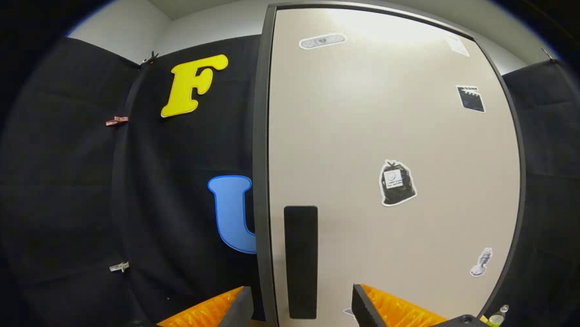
Order pixel (248,269) and the tall beige shoe cabinet door at pixel (390,203) by distance to the camera: which is closest? the tall beige shoe cabinet door at pixel (390,203)
Order pixel (198,71) and pixel (316,185) by distance to the camera: which is closest? pixel (316,185)
Order pixel (365,50) and pixel (159,181) by distance to the camera: which is closest? pixel (365,50)
